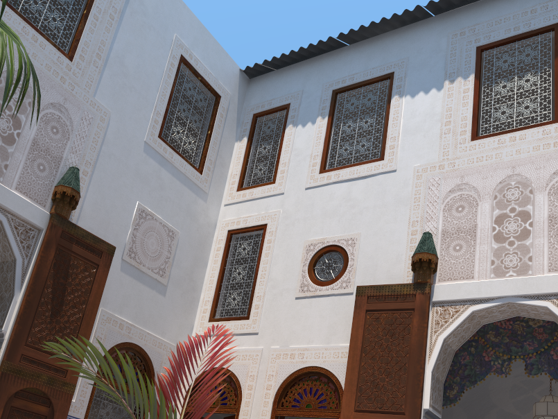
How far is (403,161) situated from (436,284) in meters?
1.24

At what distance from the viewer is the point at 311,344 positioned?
4.80 meters

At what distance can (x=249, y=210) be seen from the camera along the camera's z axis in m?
5.99

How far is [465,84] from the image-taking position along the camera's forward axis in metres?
5.31

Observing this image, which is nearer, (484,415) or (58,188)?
(58,188)

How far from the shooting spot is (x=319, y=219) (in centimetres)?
544

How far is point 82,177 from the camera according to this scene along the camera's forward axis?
482 centimetres

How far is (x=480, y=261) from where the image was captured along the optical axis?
4384mm

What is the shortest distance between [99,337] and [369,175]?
8.68ft

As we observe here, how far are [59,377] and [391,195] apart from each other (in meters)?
2.97

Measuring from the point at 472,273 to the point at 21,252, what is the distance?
10.5 feet

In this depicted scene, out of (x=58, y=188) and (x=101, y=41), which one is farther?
(x=101, y=41)

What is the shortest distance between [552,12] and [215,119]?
10.3ft

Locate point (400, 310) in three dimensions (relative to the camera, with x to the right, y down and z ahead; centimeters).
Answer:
(90, 74, 444)

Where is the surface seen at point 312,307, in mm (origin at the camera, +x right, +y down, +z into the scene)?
(277, 810, 4986)

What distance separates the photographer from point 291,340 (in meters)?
4.93

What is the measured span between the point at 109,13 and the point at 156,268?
2.17 m

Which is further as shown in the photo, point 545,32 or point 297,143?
point 297,143

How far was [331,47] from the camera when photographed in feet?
21.8

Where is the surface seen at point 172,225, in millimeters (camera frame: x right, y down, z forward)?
(-979, 151, 5593)

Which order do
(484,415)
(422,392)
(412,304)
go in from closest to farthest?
(422,392), (412,304), (484,415)

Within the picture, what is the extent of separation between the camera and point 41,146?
4.55m

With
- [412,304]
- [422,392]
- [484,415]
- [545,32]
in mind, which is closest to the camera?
[422,392]
